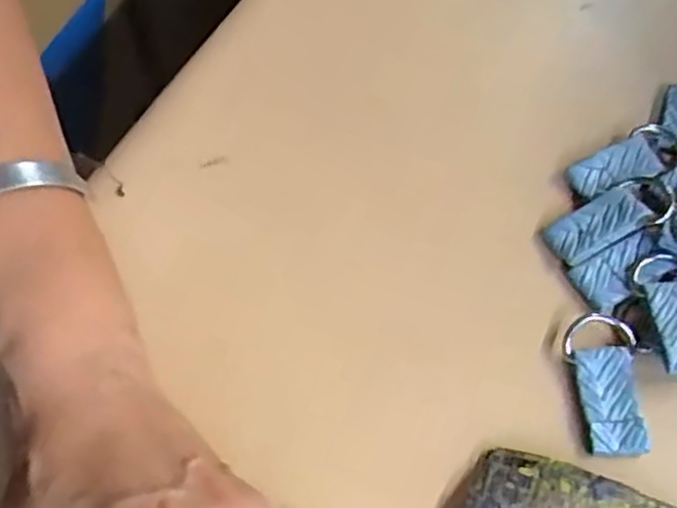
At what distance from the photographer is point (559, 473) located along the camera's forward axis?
0.776ft

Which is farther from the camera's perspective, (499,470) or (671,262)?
(671,262)

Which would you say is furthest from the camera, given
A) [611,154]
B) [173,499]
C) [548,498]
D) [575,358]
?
[611,154]

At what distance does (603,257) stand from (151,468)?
180 millimetres

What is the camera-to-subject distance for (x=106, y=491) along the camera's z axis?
0.192m

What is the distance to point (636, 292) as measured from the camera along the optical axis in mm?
274

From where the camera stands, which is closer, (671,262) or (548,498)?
(548,498)

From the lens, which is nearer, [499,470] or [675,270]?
[499,470]

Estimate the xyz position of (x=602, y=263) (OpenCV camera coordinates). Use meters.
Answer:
(0.099, 0.003, 0.281)

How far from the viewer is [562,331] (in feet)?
0.893

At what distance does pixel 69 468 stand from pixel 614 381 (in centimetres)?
17.8

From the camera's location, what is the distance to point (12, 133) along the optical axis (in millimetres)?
249

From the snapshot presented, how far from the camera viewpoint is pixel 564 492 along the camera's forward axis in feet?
0.767

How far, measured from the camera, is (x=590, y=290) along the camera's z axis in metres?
0.279

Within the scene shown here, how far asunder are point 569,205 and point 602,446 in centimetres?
9.8

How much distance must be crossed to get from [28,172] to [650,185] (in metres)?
0.233

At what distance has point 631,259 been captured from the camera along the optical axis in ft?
0.924

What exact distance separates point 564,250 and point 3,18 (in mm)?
222

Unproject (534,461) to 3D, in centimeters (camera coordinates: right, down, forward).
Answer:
(6.3, 6.7, 24.1)

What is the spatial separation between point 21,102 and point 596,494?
230 millimetres

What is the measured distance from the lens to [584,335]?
0.271m

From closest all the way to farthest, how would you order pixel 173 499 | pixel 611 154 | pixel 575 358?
pixel 173 499 → pixel 575 358 → pixel 611 154

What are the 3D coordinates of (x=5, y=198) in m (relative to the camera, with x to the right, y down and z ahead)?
(-0.107, -0.018, 0.239)
